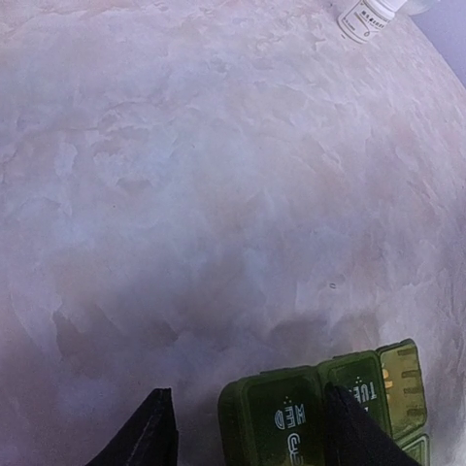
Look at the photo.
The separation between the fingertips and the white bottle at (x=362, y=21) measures 280mm.
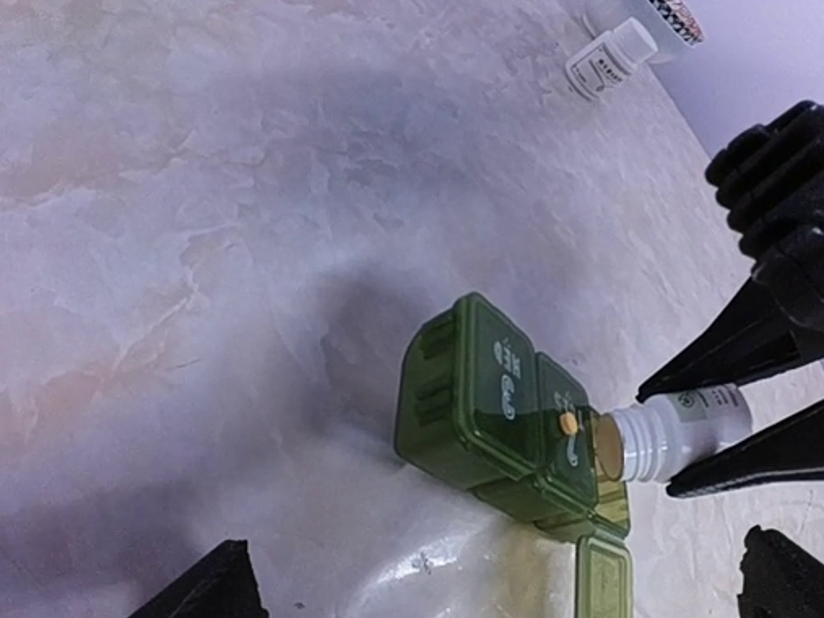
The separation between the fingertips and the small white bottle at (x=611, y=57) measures 336mm.
